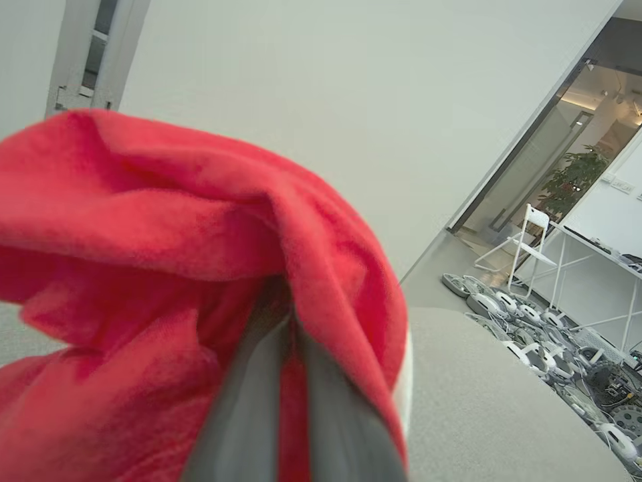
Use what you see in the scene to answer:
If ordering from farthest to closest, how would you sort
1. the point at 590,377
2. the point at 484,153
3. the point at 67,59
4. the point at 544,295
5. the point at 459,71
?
1. the point at 544,295
2. the point at 590,377
3. the point at 484,153
4. the point at 459,71
5. the point at 67,59

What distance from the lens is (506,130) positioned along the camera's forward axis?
94.0 centimetres

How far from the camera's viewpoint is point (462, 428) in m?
0.431

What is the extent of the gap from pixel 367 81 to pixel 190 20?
32.7 cm

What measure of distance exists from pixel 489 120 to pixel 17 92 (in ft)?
3.121

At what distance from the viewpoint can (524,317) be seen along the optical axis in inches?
85.15

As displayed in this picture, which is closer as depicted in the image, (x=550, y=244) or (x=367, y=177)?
(x=367, y=177)

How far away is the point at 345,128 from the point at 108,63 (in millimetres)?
421

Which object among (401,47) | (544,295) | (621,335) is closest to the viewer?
(401,47)

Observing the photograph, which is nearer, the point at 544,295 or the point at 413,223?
the point at 413,223

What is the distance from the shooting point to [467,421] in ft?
1.480

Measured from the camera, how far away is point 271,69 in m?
0.549

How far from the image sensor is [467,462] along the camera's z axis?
38.0 cm

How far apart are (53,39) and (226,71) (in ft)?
0.753

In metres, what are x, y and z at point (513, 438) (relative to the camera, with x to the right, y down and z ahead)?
(0.273, 0.279, 0.471)

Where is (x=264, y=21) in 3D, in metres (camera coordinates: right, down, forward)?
(-0.085, -0.327, 0.504)

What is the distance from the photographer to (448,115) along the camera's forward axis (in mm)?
801

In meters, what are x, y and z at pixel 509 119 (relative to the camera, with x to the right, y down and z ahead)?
(0.480, -0.310, 0.918)

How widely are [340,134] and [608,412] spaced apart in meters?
1.793

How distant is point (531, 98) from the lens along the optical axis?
2.998ft

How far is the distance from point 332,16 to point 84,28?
360 mm

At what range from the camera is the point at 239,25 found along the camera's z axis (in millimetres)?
490

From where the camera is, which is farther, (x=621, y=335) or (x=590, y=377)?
(x=621, y=335)
